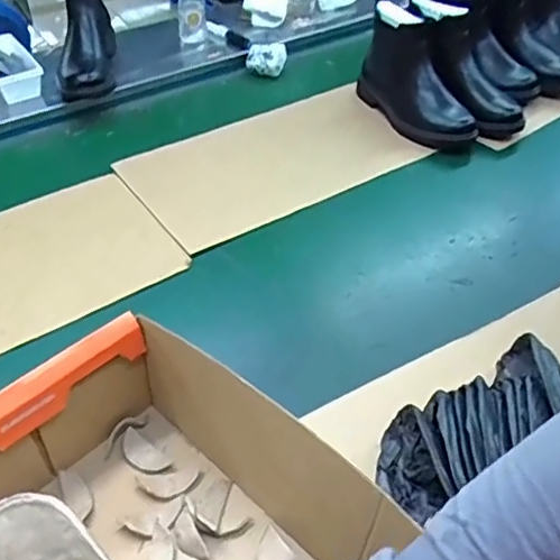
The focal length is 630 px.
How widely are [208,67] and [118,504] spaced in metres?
0.90

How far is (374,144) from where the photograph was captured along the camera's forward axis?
1079mm

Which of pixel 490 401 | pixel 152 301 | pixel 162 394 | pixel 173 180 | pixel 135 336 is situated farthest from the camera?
pixel 173 180

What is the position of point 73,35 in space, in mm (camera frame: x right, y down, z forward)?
(-360, -427, 1072)

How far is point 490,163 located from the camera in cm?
101.3

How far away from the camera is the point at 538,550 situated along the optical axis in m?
0.28

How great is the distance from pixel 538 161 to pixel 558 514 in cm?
86.1

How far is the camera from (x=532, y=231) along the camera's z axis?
87.3 cm

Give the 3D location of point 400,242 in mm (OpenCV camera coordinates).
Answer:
(155, -48, 822)

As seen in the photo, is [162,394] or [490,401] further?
[490,401]

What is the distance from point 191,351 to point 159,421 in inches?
4.29

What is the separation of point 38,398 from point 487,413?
1.167 feet

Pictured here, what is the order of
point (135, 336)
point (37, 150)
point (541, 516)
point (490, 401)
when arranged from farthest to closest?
point (37, 150) → point (490, 401) → point (135, 336) → point (541, 516)

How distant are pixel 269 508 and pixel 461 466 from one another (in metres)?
0.15

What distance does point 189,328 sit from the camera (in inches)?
31.02

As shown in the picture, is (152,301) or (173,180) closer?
(152,301)

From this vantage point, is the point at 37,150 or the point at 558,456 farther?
the point at 37,150

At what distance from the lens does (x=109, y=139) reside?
1044 millimetres

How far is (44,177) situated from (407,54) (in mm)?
626

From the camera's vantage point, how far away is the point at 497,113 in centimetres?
102.1

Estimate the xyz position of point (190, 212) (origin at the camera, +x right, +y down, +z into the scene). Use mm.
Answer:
(-133, -100, 931)

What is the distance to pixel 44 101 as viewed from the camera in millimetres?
1059

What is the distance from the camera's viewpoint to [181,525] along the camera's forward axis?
44.9 cm
